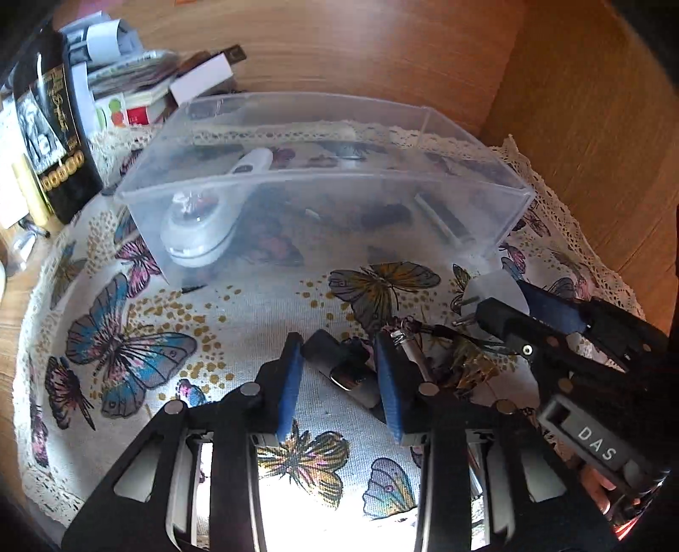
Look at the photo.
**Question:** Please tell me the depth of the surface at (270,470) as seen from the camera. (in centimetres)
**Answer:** 8.8 cm.

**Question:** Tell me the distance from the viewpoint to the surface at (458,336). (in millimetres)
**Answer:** 127 mm.

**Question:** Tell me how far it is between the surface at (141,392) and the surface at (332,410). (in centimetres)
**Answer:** 9.9 cm.

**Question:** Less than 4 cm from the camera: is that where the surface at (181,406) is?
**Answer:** No.

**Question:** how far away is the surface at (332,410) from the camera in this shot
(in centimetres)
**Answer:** 11.1 cm.

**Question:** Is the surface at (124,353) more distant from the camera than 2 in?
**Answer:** Yes.

